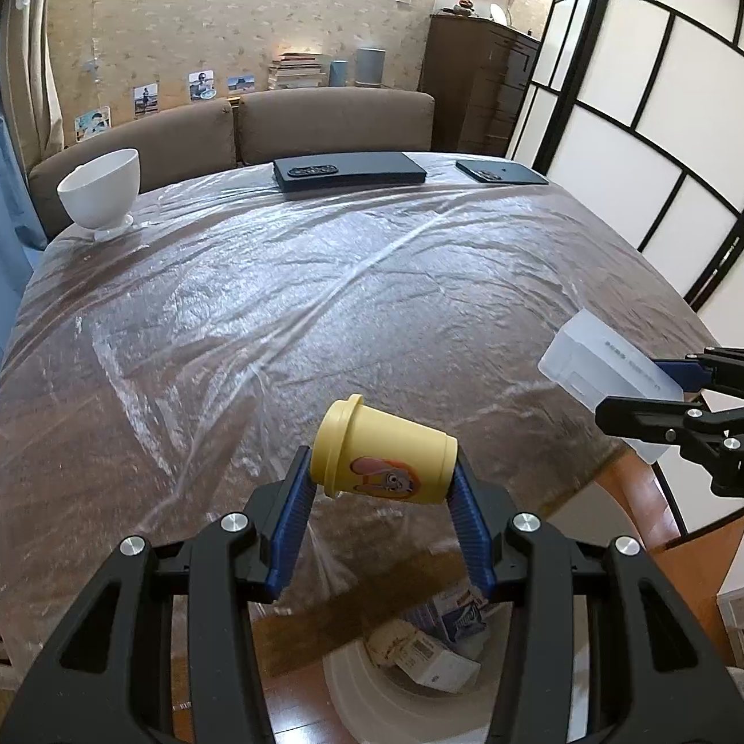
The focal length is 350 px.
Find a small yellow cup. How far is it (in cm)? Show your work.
Location: (384, 459)
Opposite edges: (315, 437), (452, 479)
Apparent size = √((452 − 315)² + (479 − 437)²) = 143 px
Physical size ≈ 4.2 cm
Distance = focal length × physical size / apparent size = 350 × 4.2 / 143 = 10.3 cm
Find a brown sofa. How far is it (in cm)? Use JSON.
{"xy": [279, 132], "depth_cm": 111.4}
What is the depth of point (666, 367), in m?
0.150
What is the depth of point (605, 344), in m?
0.144
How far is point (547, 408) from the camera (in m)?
0.176
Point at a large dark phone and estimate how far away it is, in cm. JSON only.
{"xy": [350, 170], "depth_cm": 29.2}
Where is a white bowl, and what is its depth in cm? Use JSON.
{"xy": [101, 189], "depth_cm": 17.6}
